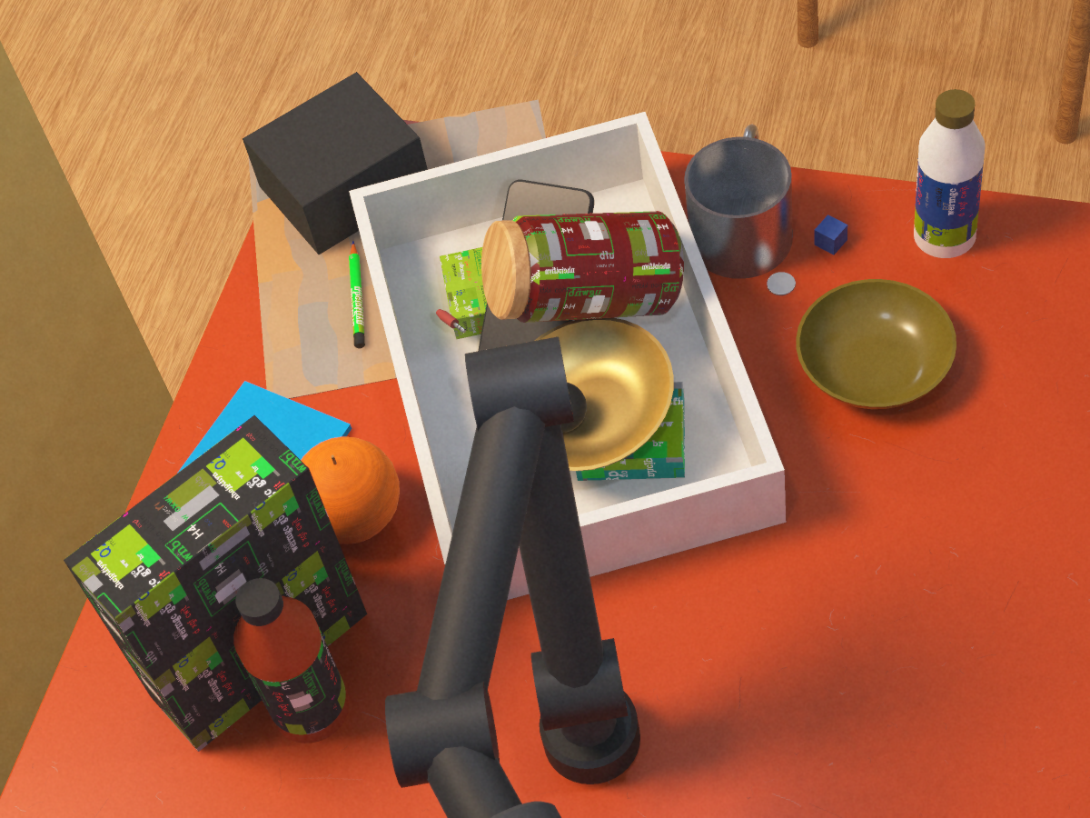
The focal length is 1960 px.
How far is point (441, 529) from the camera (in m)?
1.451
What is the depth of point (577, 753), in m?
1.381
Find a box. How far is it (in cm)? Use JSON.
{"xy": [331, 157], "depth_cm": 168.8}
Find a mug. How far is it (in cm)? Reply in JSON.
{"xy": [740, 191], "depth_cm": 168.2}
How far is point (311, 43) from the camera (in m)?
2.803
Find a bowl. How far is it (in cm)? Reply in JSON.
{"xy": [876, 344], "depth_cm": 158.7}
